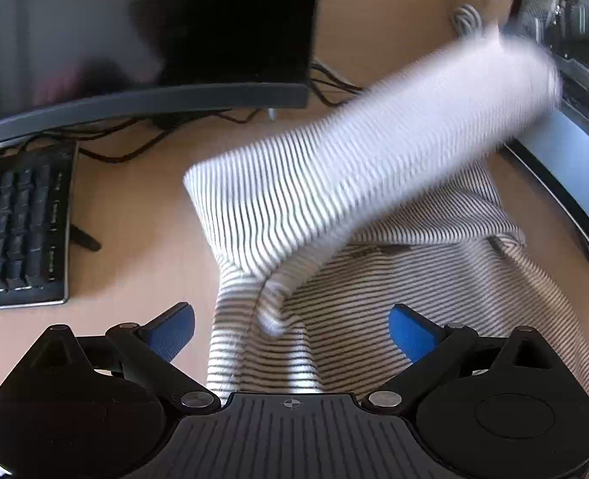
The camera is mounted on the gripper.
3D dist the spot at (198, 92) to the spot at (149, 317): 0.150 m
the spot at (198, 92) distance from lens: 0.183 m
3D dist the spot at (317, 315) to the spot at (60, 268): 0.176 m
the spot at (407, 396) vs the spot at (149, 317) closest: the spot at (407, 396)
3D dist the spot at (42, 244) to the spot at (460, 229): 0.308 m
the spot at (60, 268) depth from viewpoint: 0.173 m
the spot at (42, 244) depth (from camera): 0.172 m
